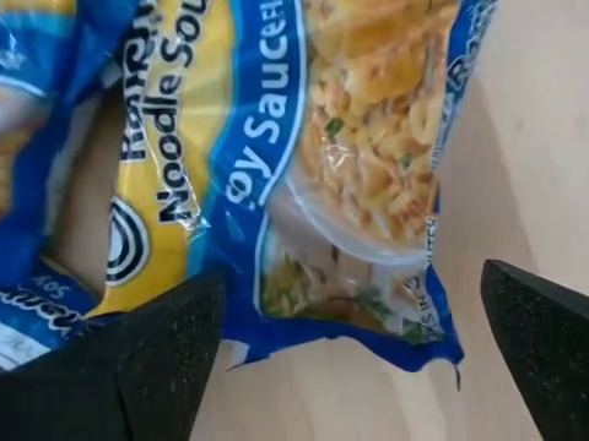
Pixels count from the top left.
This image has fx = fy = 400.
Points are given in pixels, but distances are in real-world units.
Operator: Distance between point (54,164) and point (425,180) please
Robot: 0.111 metres.
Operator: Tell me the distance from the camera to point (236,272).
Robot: 0.108 metres.
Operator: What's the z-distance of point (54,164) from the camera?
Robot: 0.127 metres.
